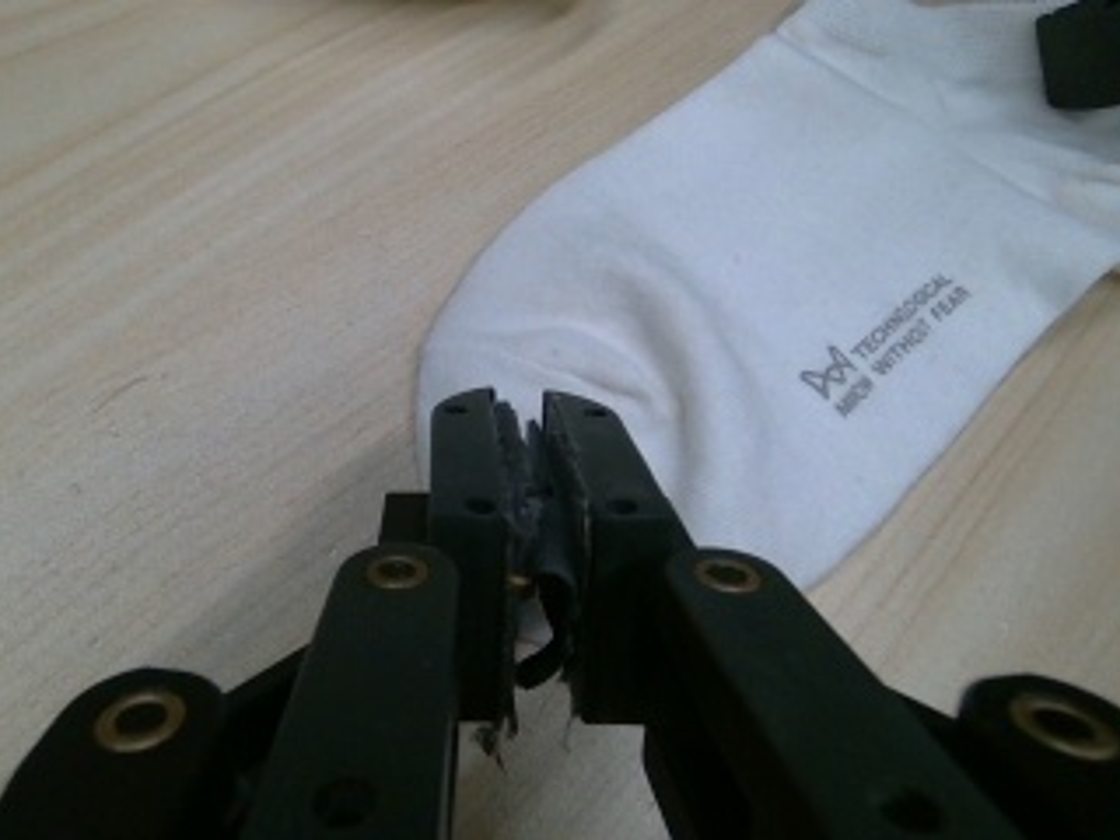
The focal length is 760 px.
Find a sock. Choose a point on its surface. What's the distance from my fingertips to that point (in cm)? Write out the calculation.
Where the fingertips would meet: at (520, 470), depth: about 11.4 cm
Sock: at (785, 278), depth: about 14.4 cm
Ahead = object depth - fingertip depth = 14.4 - 11.4 = 3.0 cm
Right of the fingertips: about 5.3 cm
Down from the fingertips: about -3.5 cm
Straight-line distance = sqrt(ahead^2 + right^2 + down^2) = sqrt(3.0^2 + 5.3^2 + (-3.5)^2) = 7.0 cm
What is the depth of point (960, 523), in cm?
12.7
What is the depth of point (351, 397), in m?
0.120
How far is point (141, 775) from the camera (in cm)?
5.1
